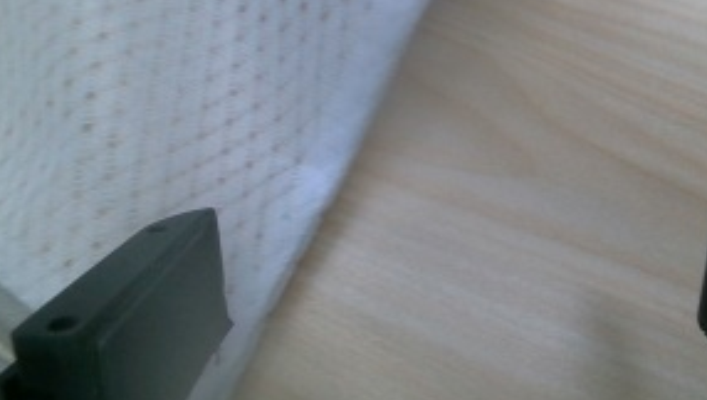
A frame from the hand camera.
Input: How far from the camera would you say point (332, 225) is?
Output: Roughly 146 millimetres from the viewpoint.
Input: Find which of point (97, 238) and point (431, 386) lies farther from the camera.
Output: Point (97, 238) is further away.
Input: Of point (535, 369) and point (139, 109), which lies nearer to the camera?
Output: That's point (535, 369).
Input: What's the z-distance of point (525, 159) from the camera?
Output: I'd say 144 millimetres.
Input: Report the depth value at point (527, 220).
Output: It's roughly 138 millimetres from the lens.
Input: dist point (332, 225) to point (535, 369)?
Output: Roughly 63 millimetres in a straight line.
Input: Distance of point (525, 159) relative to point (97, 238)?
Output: They're about 119 millimetres apart.
